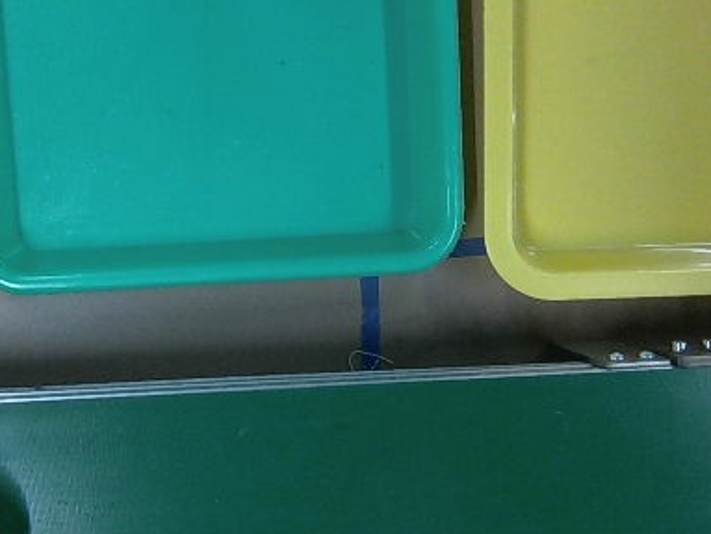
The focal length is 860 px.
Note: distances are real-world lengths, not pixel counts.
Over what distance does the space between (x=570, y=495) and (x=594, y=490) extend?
1.2 centimetres

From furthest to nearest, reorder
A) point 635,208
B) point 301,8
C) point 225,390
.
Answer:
point 635,208 > point 301,8 > point 225,390

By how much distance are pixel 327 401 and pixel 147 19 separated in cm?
21.6

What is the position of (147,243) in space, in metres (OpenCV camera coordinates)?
(-0.110, -0.012, 0.449)

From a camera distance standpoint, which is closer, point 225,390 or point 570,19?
point 225,390

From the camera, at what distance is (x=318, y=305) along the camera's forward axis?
1.530 ft

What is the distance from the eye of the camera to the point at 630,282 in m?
0.457

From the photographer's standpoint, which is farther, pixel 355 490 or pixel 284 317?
pixel 284 317

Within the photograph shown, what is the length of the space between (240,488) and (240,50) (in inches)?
8.71

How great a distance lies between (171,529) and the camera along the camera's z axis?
15.65 inches

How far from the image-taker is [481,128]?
18.09 inches

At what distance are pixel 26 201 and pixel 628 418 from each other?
318mm

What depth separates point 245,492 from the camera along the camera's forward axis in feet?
1.312

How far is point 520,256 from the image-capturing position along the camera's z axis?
447 millimetres

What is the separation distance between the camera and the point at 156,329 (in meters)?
0.457

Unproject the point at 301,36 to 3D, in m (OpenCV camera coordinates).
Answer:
(-0.028, -0.120, 0.450)

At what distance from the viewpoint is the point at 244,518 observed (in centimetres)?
40.1

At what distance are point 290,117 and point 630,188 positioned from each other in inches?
7.35

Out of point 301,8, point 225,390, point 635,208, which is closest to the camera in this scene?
point 225,390

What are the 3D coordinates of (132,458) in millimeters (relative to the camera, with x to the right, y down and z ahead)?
(-103, 89, 393)

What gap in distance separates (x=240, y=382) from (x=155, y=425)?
0.144 ft

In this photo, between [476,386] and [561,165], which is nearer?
[476,386]

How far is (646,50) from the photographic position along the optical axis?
0.474 meters
